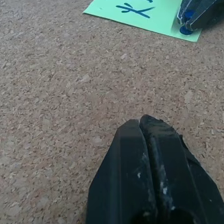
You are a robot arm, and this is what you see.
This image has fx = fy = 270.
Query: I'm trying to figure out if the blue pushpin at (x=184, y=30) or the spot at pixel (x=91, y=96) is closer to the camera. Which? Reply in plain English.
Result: The spot at pixel (x=91, y=96) sits closer.
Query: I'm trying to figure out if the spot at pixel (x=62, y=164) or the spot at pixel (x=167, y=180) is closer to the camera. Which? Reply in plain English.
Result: The spot at pixel (x=167, y=180) sits closer.
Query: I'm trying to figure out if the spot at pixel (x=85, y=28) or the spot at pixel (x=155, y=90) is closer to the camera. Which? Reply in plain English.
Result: The spot at pixel (x=155, y=90) sits closer.
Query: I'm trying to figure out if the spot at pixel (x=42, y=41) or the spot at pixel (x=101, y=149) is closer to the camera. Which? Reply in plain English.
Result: The spot at pixel (x=101, y=149) sits closer.
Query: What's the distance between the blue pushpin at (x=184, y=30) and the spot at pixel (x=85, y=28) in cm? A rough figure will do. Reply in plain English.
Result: It comes to 6 cm.
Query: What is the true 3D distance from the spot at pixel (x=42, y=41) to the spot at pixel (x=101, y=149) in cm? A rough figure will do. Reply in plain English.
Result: I get 8 cm.
